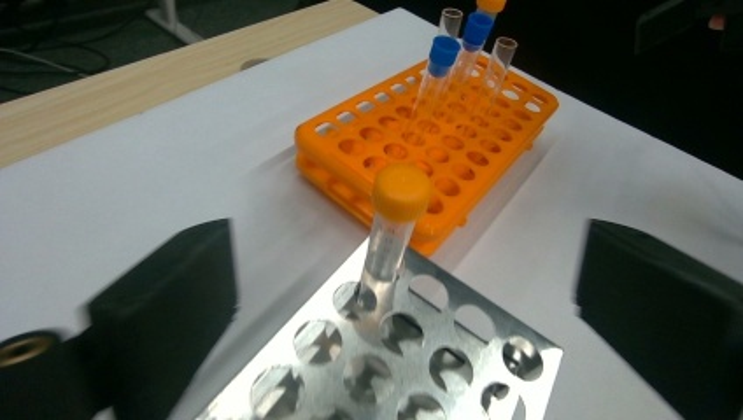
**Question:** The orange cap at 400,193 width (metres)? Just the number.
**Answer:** 0.021

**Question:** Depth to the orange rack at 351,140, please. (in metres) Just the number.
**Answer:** 0.266

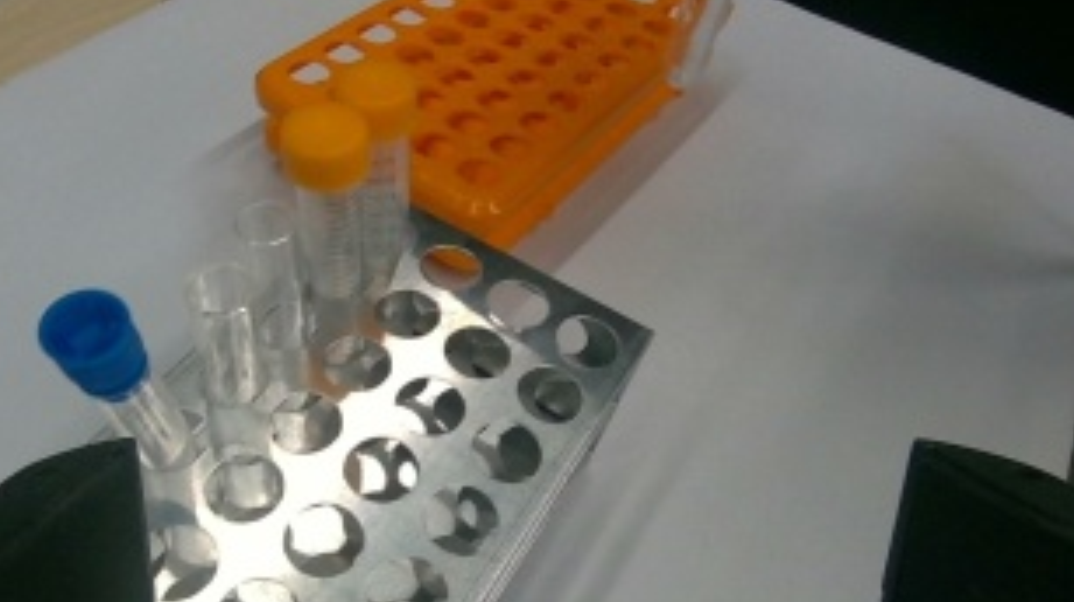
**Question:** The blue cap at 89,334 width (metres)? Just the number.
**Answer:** 0.014

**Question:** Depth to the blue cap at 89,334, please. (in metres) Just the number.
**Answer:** 0.138

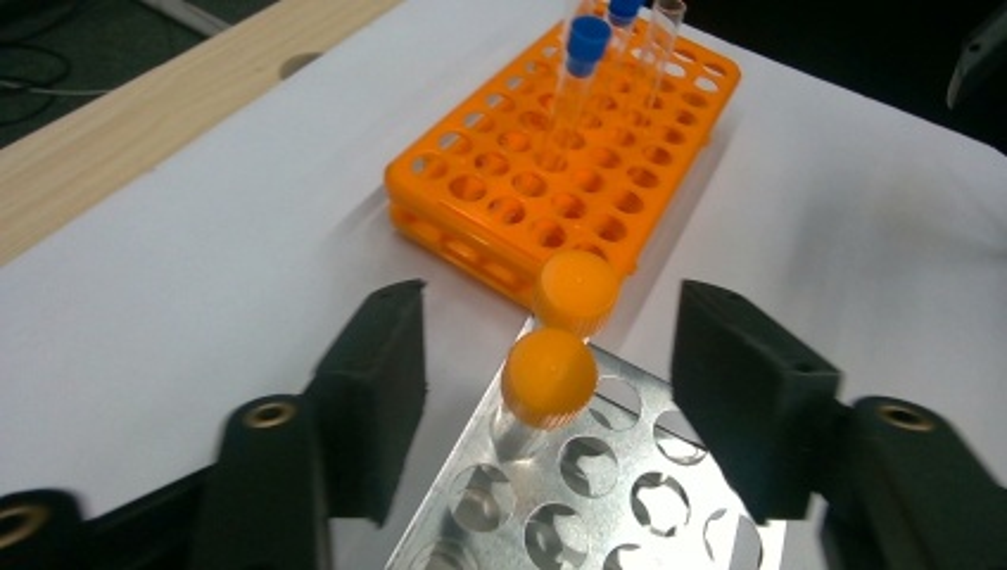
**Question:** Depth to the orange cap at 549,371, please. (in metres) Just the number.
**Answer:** 0.113

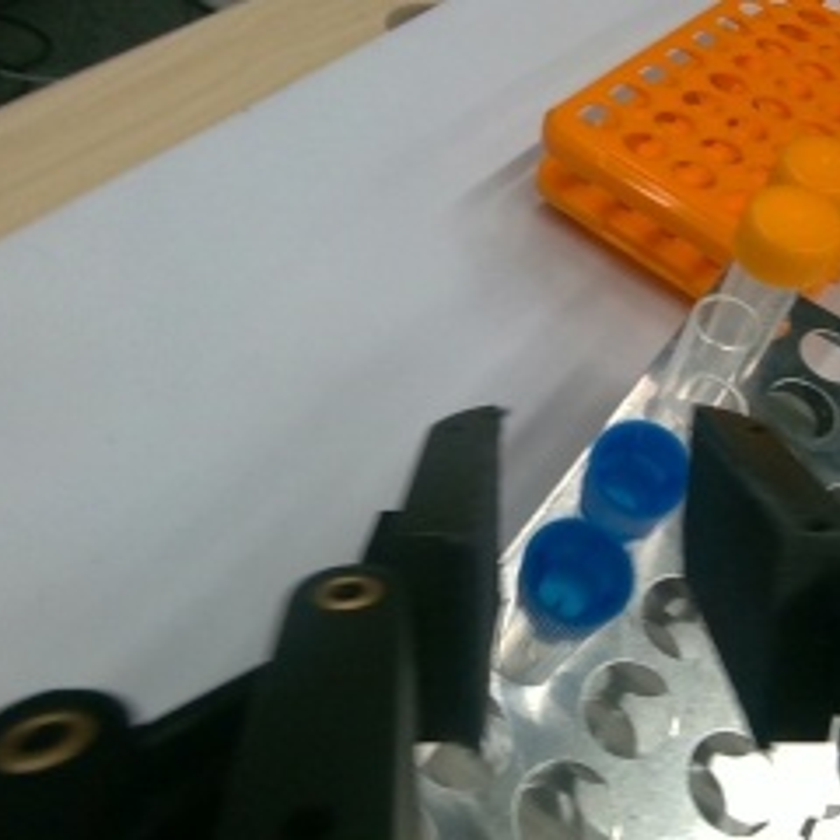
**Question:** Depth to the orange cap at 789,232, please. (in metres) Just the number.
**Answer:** 0.155

